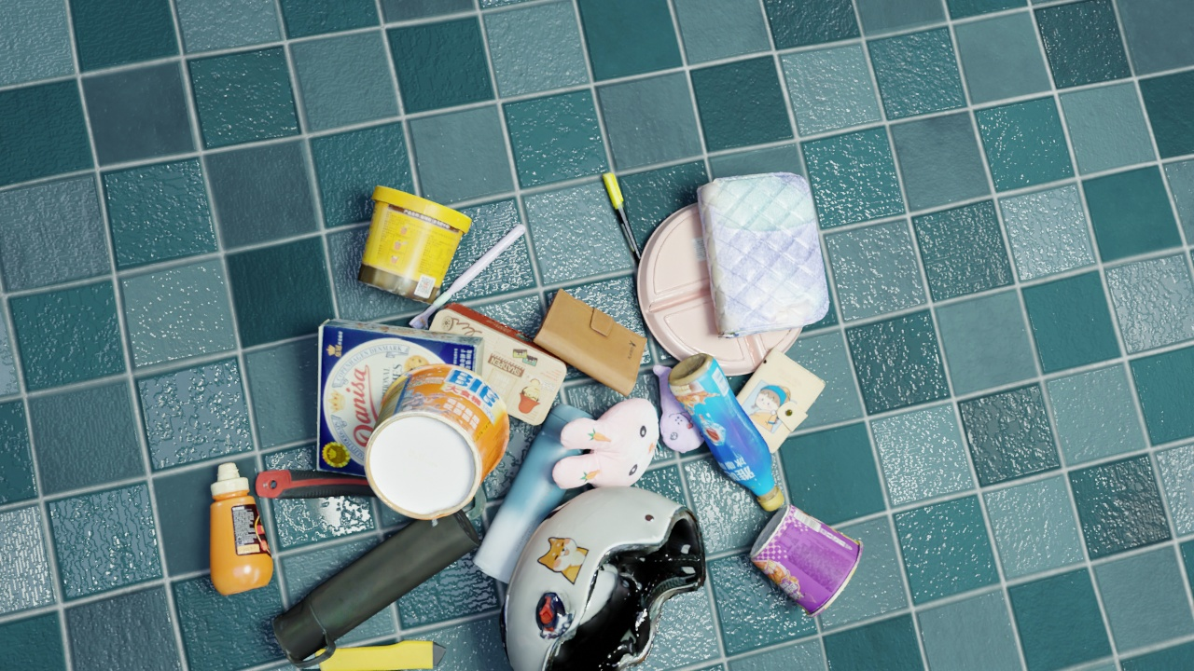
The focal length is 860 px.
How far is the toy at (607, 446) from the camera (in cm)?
100.5
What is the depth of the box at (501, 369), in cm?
103.4
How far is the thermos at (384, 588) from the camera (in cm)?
98.3
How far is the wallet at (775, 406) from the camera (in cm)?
107.2
